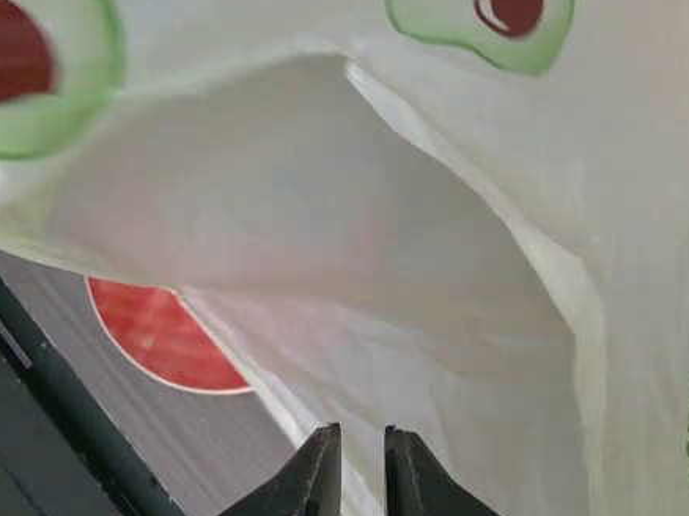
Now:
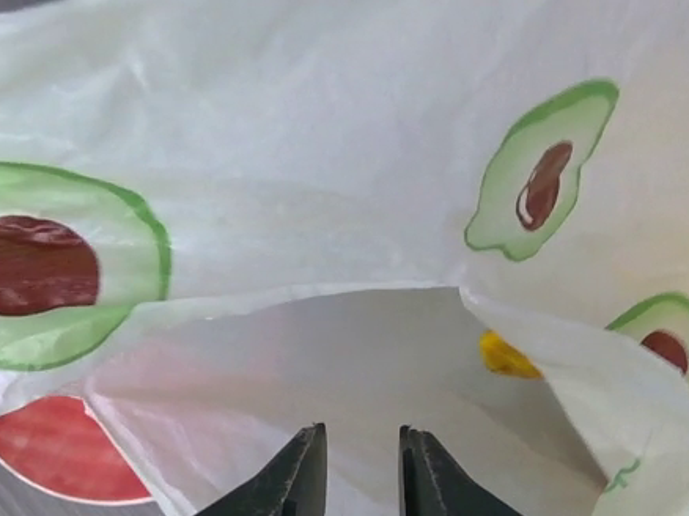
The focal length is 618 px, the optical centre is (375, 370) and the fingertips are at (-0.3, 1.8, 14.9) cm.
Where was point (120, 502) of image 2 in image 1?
[230, 391]
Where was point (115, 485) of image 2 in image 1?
[228, 375]
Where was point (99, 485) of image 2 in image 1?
[214, 376]
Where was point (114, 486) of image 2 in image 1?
[227, 376]
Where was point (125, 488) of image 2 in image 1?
[232, 377]
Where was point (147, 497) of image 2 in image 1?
[247, 387]
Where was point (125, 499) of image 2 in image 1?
[233, 388]
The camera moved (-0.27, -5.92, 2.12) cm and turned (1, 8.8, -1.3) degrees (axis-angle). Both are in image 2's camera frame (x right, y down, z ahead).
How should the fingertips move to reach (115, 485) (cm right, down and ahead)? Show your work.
Match in image 1: (228, 375)
Lens distortion: small
Without the rotation = (228, 375) rotated by (-1, -8.8, 1.3) degrees = (123, 382)
Disparity in y = 382 − 485 = -103 px
Pixels from centre = 382 − 370 = 12 px
Depth = (focal length × move down − pixels from centre × move ahead) ÷ disparity = (618 × (-5.92) − 12 × 2.12) ÷ (-103) = (-3658.56 − 25.44) ÷ (-103) = -3684 ÷ (-103) = 35.8 cm
Right of the camera = (x − centre x) × depth ÷ focal length = (115 − 375) × 35.8 ÷ 618 = -15.1 cm
Down from the camera = (y − centre y) × depth ÷ focal length = (485 − 370) × 35.8 ÷ 618 = 6.7 cm
Offset = (right, down, depth) − fingertips = (-15.1, 6.7, 35.8) − (-0.3, 1.8, 14.9) = (-14.8, 4.9, 20.9) cm
Would the fingertips close on that exact spot? no
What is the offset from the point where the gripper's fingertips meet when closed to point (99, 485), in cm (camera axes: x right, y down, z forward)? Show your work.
Match in image 1: (214, 376)
Lens distortion: small
Without the rotation = (214, 376) rotated by (-1, -8.8, 1.3) degrees = (107, 382)
Disparity in y = 382 − 485 = -103 px
Pixels from centre = 382 − 370 = 12 px
Depth = (focal length × move down − pixels from centre × move ahead) ÷ disparity = (618 × (-5.92) − 12 × 2.12) ÷ (-103) = (-3658.56 − 25.44) ÷ (-103) = -3684 ÷ (-103) = 35.8 cm
Right of the camera = (x − centre x) × depth ÷ focal length = (99 − 375) × 35.8 ÷ 618 = -16.0 cm
Down from the camera = (y − centre y) × depth ÷ focal length = (485 − 370) × 35.8 ÷ 618 = 6.7 cm
Offset = (right, down, depth) − fingertips = (-16.0, 6.7, 35.8) − (-0.3, 1.8, 14.9) = (-15.7, 4.9, 20.9) cm
Would the fingertips close on that exact spot? no
